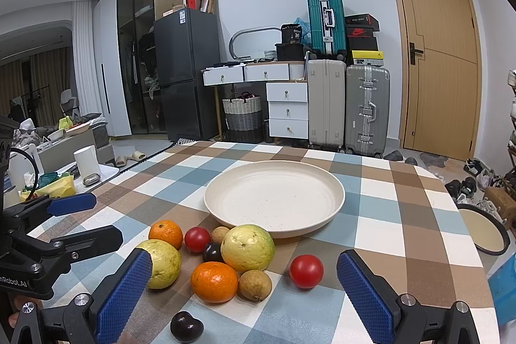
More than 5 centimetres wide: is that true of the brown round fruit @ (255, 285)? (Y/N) N
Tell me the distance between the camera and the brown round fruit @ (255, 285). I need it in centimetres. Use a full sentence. Measured from the camera, the brown round fruit @ (255, 285) is 17.4 centimetres away.
